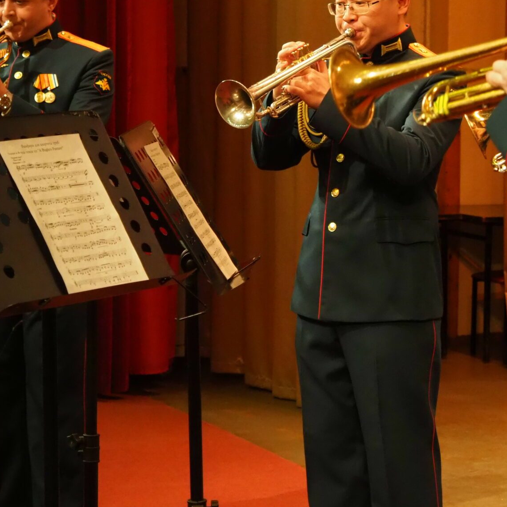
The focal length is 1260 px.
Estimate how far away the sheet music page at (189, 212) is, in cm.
272.7
